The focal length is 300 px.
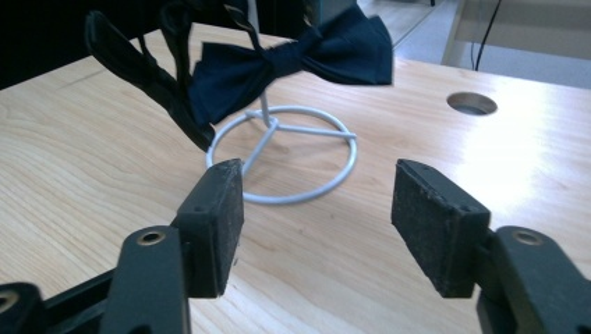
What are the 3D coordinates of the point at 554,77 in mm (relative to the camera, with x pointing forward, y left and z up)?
(1624, -1400, 484)

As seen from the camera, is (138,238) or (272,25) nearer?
(138,238)

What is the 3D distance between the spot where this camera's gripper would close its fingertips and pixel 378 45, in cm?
9.8

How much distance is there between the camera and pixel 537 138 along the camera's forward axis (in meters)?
0.276

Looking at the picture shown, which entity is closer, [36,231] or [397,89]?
[36,231]

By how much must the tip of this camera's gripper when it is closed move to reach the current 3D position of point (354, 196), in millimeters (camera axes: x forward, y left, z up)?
(123, -38, -17)

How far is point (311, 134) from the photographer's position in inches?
10.77

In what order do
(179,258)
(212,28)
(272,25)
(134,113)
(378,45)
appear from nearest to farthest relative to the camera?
(179,258)
(378,45)
(134,113)
(212,28)
(272,25)

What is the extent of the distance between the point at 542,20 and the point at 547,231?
129.8cm

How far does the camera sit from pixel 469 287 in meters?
0.074

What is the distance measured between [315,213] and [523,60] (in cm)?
217.2

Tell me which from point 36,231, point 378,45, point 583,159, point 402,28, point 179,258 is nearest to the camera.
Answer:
point 179,258

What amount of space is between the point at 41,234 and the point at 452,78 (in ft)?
1.422

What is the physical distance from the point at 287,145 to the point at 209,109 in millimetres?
123

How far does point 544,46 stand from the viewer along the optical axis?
3.770ft

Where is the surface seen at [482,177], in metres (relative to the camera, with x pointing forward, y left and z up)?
(0.243, -0.152, -0.009)

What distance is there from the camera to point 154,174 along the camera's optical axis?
0.870 ft

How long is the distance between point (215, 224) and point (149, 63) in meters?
0.141

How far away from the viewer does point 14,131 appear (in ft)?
1.091

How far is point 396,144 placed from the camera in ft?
0.916

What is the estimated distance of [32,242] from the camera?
0.718ft

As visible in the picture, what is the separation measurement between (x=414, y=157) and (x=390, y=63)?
12.4 cm

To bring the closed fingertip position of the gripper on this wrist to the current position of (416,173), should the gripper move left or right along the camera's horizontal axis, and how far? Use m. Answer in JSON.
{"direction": "right", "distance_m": 0.027}

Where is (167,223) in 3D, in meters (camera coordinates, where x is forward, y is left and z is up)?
(0.225, 0.094, -0.042)

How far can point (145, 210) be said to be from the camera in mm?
235

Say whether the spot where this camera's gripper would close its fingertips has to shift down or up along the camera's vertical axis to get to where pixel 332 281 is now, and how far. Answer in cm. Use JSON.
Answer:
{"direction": "down", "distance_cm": 6.4}

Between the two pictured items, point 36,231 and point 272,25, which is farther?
point 272,25
